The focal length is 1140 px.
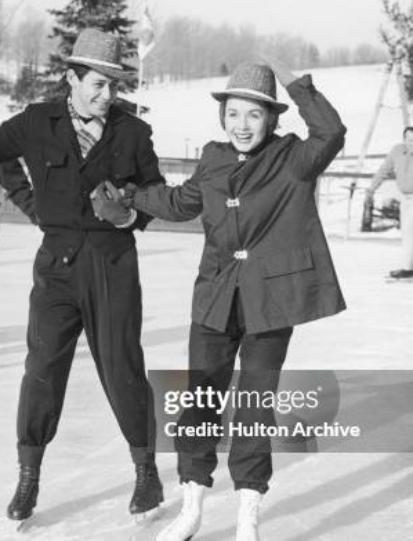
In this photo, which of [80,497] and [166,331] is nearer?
[80,497]

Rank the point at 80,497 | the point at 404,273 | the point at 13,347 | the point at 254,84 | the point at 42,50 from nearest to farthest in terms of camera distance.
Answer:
the point at 254,84, the point at 80,497, the point at 13,347, the point at 404,273, the point at 42,50

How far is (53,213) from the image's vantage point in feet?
12.2

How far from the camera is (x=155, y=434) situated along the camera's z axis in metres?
4.00

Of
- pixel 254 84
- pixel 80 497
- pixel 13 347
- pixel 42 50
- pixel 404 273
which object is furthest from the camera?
pixel 42 50

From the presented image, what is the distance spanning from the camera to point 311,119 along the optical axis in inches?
130

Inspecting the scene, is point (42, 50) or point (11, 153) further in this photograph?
point (42, 50)

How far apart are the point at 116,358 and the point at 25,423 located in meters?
0.37

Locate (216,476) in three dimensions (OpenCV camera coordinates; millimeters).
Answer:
(38, 810, 4488)

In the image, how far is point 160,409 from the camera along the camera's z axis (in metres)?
4.25

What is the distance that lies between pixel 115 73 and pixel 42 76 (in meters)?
35.7

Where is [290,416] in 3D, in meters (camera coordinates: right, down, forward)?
(0.41, 0.71, 5.58)

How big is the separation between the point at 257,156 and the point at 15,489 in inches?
61.4

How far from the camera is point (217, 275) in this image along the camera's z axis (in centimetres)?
352

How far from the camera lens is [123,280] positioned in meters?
3.72

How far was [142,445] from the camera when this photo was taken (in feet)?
12.7

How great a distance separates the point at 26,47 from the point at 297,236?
40.4 m

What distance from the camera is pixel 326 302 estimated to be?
3448 millimetres

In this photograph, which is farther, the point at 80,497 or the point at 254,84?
the point at 80,497

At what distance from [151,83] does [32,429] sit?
230 ft

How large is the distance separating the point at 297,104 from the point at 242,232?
16.6 inches

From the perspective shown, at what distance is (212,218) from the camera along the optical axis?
3516mm

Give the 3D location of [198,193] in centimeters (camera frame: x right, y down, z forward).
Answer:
(-3, -24, 358)
